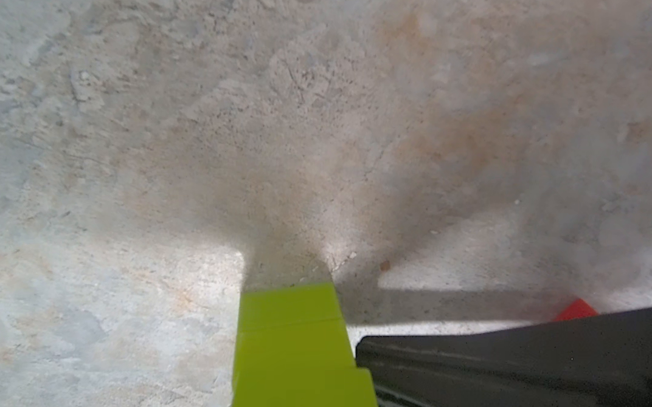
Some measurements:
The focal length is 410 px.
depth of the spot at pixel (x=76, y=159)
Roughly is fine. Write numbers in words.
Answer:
one hundred nine millimetres
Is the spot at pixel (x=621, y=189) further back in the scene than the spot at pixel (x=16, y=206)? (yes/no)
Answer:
yes
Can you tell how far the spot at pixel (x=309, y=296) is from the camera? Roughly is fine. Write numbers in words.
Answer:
one hundred twenty-six millimetres
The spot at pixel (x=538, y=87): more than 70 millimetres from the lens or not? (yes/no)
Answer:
yes
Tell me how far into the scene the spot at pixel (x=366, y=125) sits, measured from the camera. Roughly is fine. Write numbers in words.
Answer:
one hundred seventeen millimetres
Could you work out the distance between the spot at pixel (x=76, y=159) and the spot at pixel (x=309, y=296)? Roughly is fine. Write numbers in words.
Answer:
seventy-six millimetres
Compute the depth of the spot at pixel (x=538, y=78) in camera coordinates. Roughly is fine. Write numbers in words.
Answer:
one hundred eighteen millimetres
